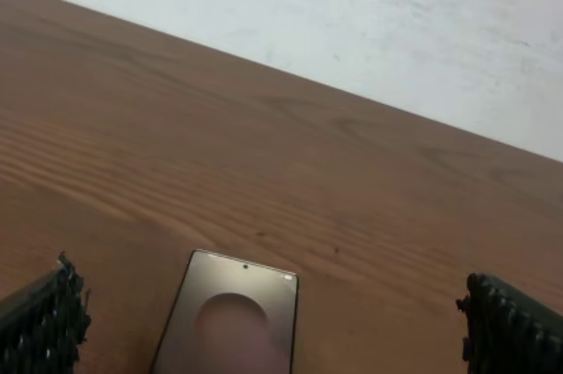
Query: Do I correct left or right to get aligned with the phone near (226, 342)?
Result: Left
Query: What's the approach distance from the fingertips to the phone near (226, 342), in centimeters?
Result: 10.6 centimeters
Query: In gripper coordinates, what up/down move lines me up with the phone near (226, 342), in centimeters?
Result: Down: 14.4 centimeters
